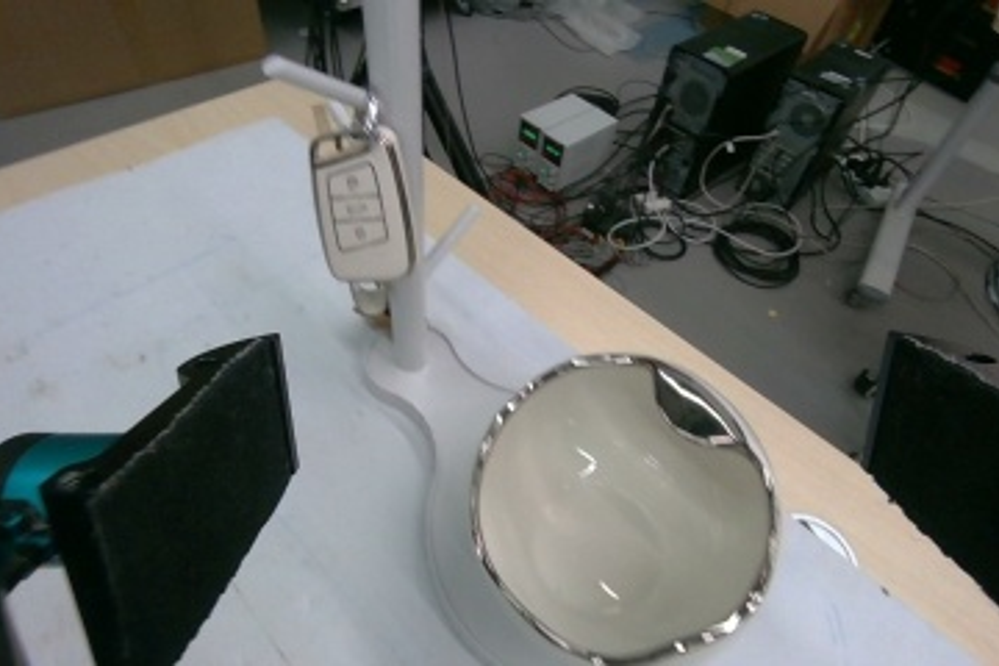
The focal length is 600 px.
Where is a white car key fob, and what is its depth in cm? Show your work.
Pixel: (359, 181)
Edges: (351, 133), (375, 278)
Apparent span = sqrt((375 - 351)^2 + (278 - 133)^2) = 147 px
Real span: about 6.1 cm
Distance from the camera = focal length * real span / apparent span = 600 * 6.1 / 147 = 24.9 cm
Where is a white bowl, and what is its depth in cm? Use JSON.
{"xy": [625, 511], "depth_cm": 31.0}
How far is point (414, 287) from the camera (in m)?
0.32
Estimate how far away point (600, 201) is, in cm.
147.2
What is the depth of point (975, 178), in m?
1.80
